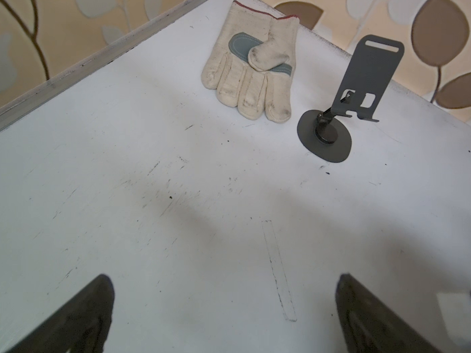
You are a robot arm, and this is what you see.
what sideways move puts the gripper in line with the white work glove at x=250, y=75?
To line the gripper up with the white work glove at x=250, y=75, it needs to move 3.7 centimeters right.

how far away is the white work glove at x=250, y=75 from the camera in this shot
The depth at the white work glove at x=250, y=75 is 33.0 centimeters.

